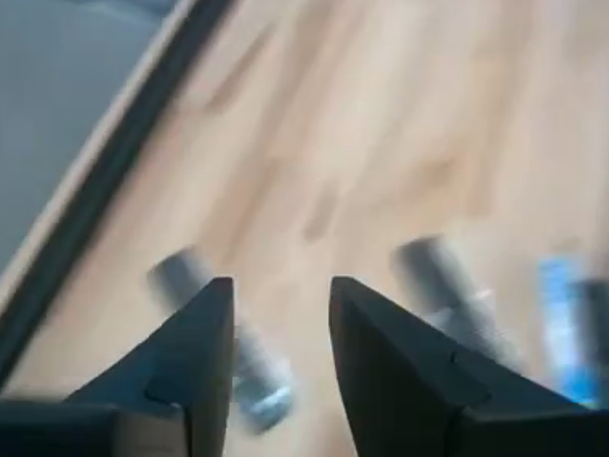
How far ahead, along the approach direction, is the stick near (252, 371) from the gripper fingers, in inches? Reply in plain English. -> Only counting the approach direction, the stick near (252, 371) is forward of the fingertip plane by 6.7 inches.
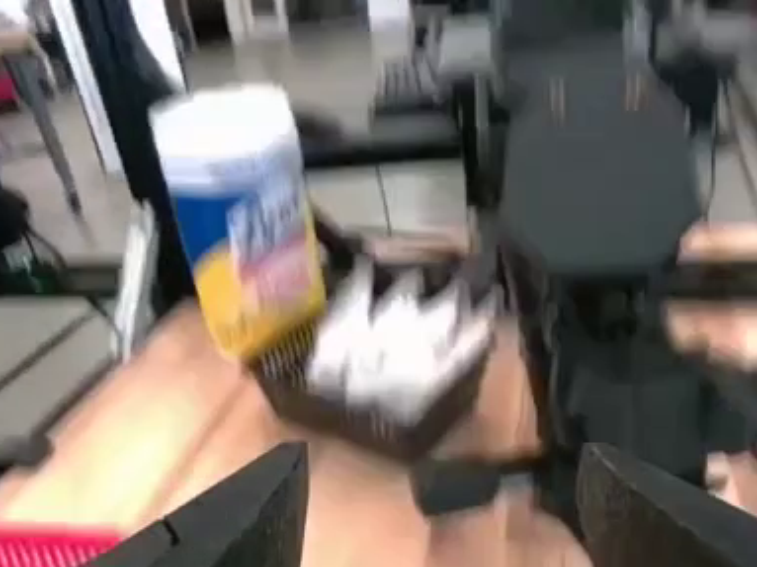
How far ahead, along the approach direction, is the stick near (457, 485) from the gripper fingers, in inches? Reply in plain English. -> Only counting the approach direction, the stick near (457, 485) is forward of the fingertip plane by 5.3 inches.
